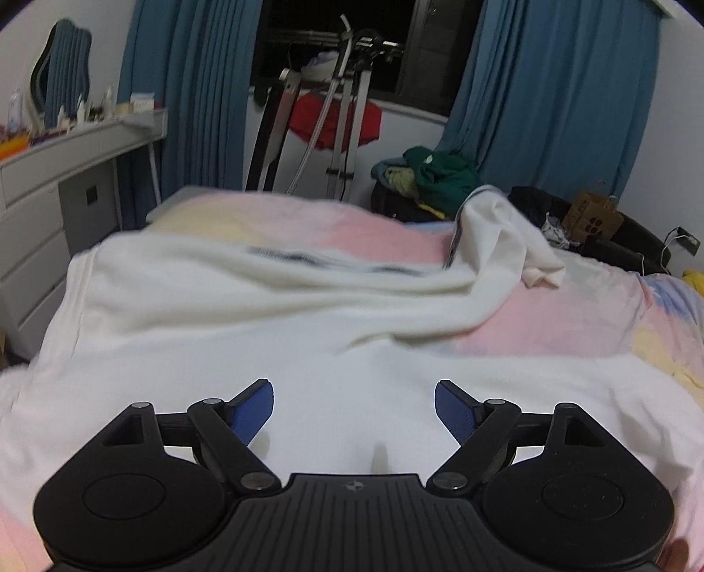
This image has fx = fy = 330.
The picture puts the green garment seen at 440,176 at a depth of 1.37 m.
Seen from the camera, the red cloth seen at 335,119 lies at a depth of 1.24 m.
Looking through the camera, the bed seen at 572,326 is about 0.48 m away.
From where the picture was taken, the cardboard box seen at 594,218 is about 1.45 m away.
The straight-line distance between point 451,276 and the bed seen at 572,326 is 0.27 m.
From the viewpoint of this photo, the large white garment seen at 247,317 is 0.32 m away.
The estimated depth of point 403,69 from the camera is 1.55 m.
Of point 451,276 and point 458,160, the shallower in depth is point 451,276.
